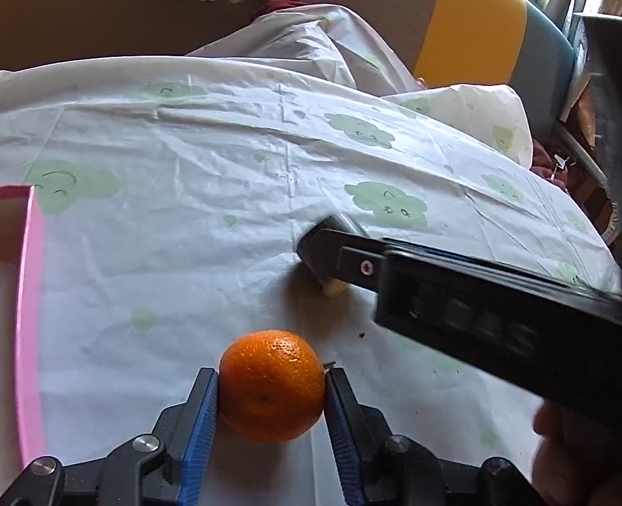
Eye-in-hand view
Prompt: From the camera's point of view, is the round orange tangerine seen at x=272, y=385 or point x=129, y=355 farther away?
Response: point x=129, y=355

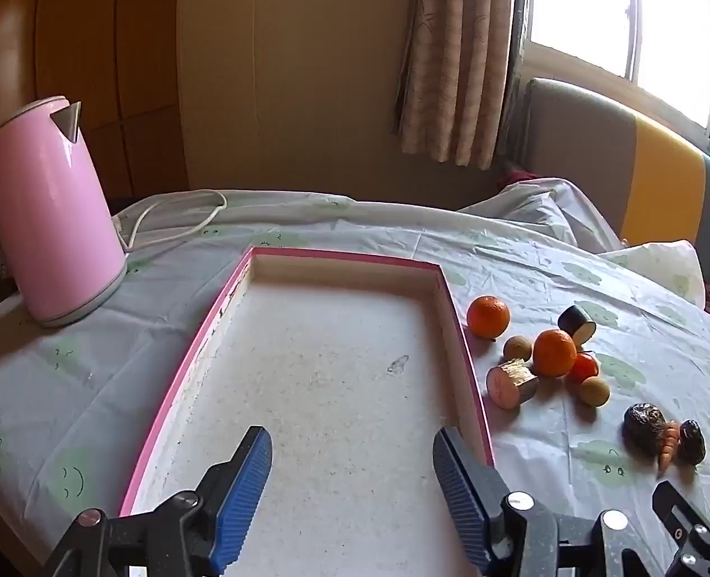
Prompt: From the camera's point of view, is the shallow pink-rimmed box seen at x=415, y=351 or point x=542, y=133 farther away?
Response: point x=542, y=133

